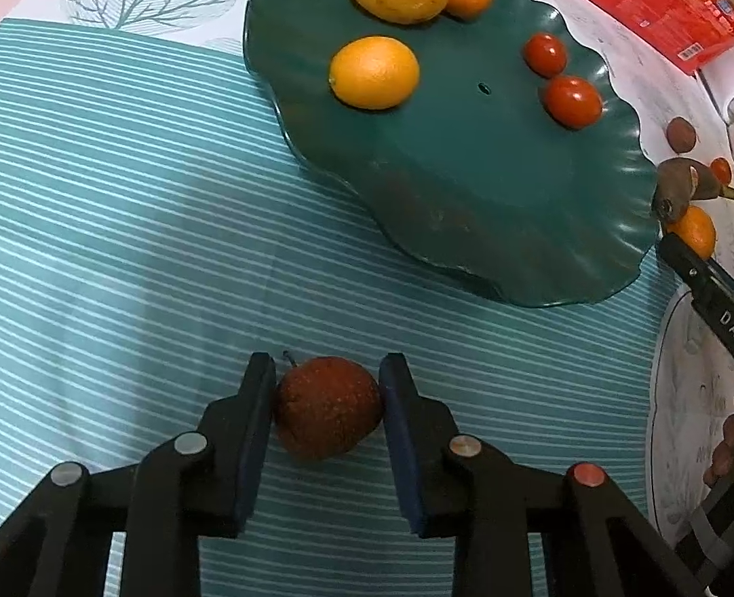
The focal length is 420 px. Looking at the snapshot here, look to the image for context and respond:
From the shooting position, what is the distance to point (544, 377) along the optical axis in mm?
166

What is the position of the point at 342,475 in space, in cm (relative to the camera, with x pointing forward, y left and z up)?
(12.8, 0.7, -5.8)

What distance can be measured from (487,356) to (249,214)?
0.343 feet

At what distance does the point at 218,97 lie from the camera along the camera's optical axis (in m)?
0.15

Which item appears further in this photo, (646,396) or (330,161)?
(646,396)

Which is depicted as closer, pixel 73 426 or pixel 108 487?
pixel 108 487

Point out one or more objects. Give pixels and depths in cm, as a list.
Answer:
- striped bench (65, 236): 11.5 cm
- small reddish-brown fruit (326, 407): 10.5 cm
- green plate (493, 181): 17.9 cm

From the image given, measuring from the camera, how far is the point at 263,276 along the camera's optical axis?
0.448 feet

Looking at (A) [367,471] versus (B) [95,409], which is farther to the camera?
(A) [367,471]

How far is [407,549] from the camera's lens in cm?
12.9

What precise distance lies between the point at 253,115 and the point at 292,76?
0.076ft

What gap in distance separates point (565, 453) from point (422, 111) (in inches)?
6.52

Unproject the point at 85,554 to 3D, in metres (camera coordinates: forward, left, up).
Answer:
(0.049, 0.046, -0.046)

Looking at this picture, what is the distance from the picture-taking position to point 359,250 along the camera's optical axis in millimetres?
151

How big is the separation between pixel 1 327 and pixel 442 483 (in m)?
0.14

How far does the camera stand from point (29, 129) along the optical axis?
116 mm

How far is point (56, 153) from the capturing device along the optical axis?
119 millimetres

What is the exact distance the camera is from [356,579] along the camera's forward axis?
120 mm
